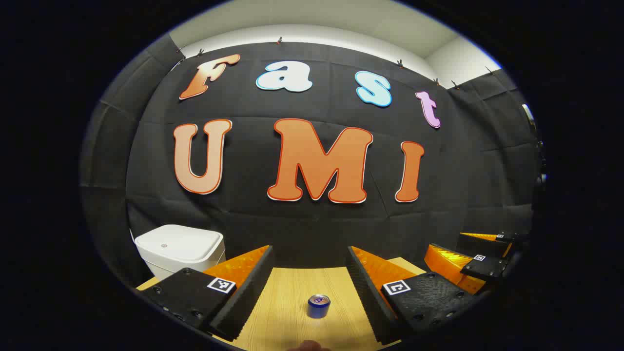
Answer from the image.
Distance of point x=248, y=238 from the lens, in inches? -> Point x=248, y=238 sits about 22.0 in away.
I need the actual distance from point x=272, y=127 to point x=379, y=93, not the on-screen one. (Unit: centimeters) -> Straight line: 53.8 cm.
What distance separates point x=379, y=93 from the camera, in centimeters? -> The depth is 60.0 cm.
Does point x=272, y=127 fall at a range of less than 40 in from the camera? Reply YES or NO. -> YES
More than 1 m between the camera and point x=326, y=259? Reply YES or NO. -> NO
